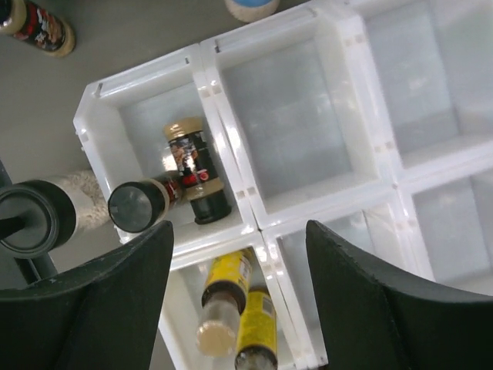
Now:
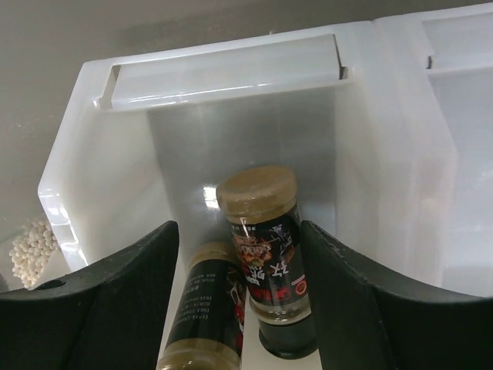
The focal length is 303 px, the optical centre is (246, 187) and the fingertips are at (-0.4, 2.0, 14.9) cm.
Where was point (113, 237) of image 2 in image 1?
[107, 149]
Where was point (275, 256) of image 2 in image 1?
[186, 155]
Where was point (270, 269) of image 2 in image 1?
[185, 163]
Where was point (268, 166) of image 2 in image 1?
[181, 120]
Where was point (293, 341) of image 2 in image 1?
[208, 209]
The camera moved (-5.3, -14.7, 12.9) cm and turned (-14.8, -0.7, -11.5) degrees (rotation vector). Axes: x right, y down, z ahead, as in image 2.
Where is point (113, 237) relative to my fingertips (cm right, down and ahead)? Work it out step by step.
Match in image 1: (107, 149)
Lens distortion: small
Without the rotation = (107, 149) rotated by (14.8, 0.7, 11.5) degrees = (120, 36)
Shift in y = 36 - 237 = -201 px
Pixels from centre = 36 - 187 = -151 px
Depth = (focal length * move down - pixels from centre * move ahead) / shift = (303 * (-14.7) - (-151) * 12.9) / (-201) = (-4454.1 - (-1947.9)) / (-201) = -2506.2 / (-201) = 12.5 cm
Right of the camera = (x - centre x) * depth / focal length = (113 - 246) * 12.5 / 303 = -5.5 cm
Down from the camera = (y - centre y) * depth / focal length = (237 - 187) * 12.5 / 303 = 2.1 cm
Offset = (right, down, depth) - fingertips = (-5.5, 2.1, 12.5) - (-0.4, 2.0, 14.9) = (-5.1, 0.1, -2.4) cm
Would the fingertips close on that exact spot? no
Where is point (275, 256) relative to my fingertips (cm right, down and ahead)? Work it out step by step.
Match in image 1: (186, 155)
Lens distortion: small
Without the rotation = (186, 155) rotated by (14.8, 0.7, 11.5) degrees = (202, 60)
Shift in y = 60 - 256 = -196 px
Pixels from centre = 60 - 187 = -127 px
Depth = (focal length * move down - pixels from centre * move ahead) / shift = (303 * (-14.7) - (-127) * 12.9) / (-196) = (-4454.1 - (-1638.3)) / (-196) = -2815.8 / (-196) = 14.4 cm
Right of the camera = (x - centre x) * depth / focal length = (275 - 246) * 14.4 / 303 = 1.4 cm
Down from the camera = (y - centre y) * depth / focal length = (256 - 187) * 14.4 / 303 = 3.3 cm
Offset = (right, down, depth) - fingertips = (1.4, 3.3, 14.4) - (-0.4, 2.0, 14.9) = (1.8, 1.3, -0.5) cm
Would the fingertips close on that exact spot? yes
